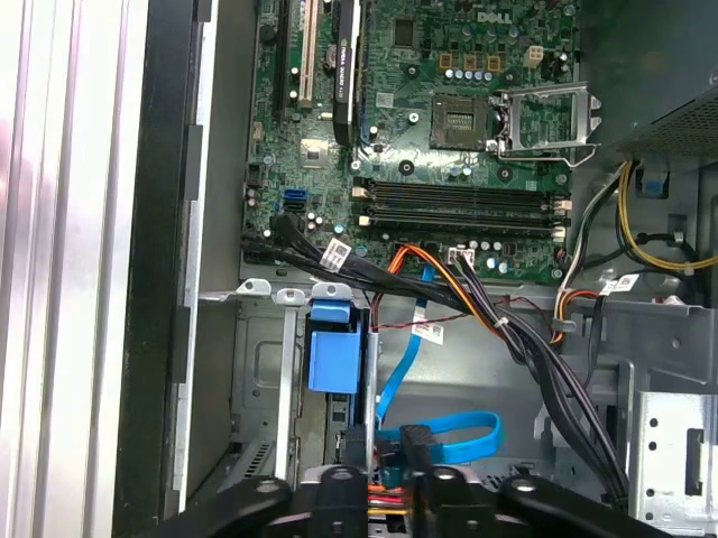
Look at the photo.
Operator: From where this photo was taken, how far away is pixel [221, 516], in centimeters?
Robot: 9.4 centimeters
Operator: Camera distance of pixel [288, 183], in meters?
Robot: 0.337 meters
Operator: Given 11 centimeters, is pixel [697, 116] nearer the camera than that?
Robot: nope
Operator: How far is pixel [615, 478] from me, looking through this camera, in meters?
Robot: 0.220 meters
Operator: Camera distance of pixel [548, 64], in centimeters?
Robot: 33.6 centimeters
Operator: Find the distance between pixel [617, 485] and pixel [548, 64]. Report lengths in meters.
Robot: 0.290 meters
